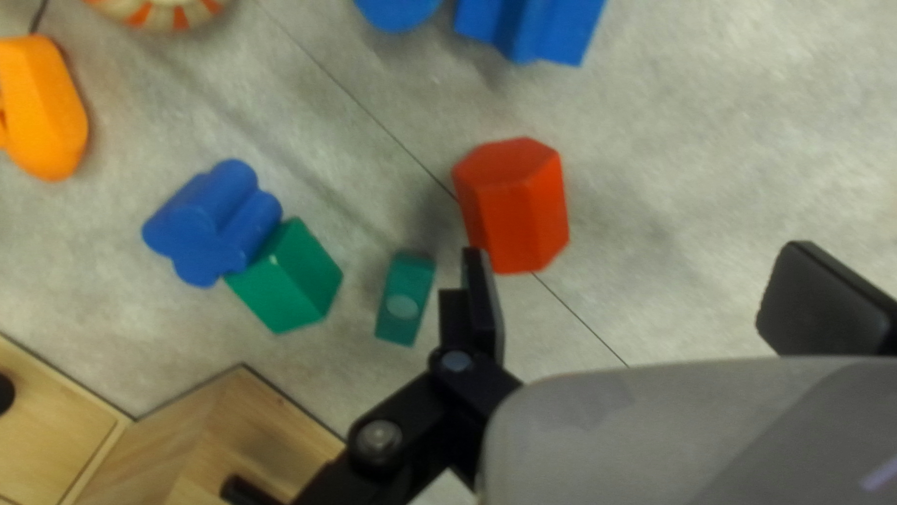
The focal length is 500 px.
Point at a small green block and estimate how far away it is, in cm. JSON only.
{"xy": [404, 297], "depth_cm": 23.1}
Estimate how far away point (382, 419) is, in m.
0.099
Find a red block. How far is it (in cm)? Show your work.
Pixel: (512, 206)
Opposite edges: (501, 140), (522, 272)
Span in pixels = √((522 − 501)² + (272 − 140)²) = 134 px
Physical span ≈ 5.3 cm
Depth = focal length × physical span ÷ span in pixels = 500 × 5.3 ÷ 134 = 19.8 cm
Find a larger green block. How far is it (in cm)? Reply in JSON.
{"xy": [288, 276], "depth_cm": 22.4}
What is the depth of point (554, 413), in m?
0.076
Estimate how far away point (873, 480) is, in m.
0.064
